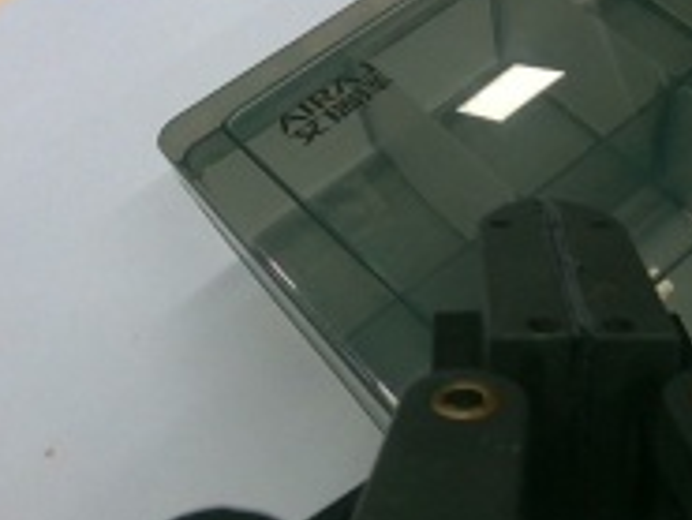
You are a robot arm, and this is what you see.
Q: Which is nearer to the camera, would you say: the point at (x=69, y=13) or the point at (x=574, y=379)?
A: point at (x=574, y=379)
Q: Which is nearer in depth, the point at (x=274, y=480) or the point at (x=570, y=286)?
A: point at (x=570, y=286)
Q: Based on this photo, what's the distance between the point at (x=274, y=480) and the point at (x=91, y=91)? Answer in inches. Leave out the unit.
A: 5.8
Q: Work out how much farther the point at (x=91, y=91) lies from the camera than the point at (x=446, y=24) does. Answer in inches. Leave out the unit.
A: 2.3
